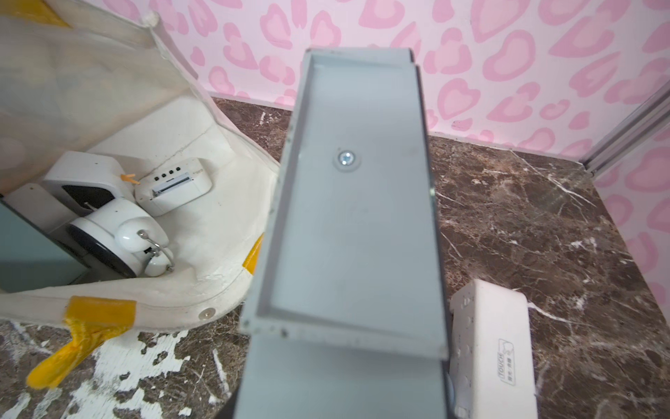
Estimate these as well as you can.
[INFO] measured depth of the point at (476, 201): 387 millimeters
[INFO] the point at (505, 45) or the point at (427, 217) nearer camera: The point at (427, 217)
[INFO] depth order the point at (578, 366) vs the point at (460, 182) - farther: The point at (460, 182)
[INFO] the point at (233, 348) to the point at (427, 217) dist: 276 millimeters
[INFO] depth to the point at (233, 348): 259 millimeters
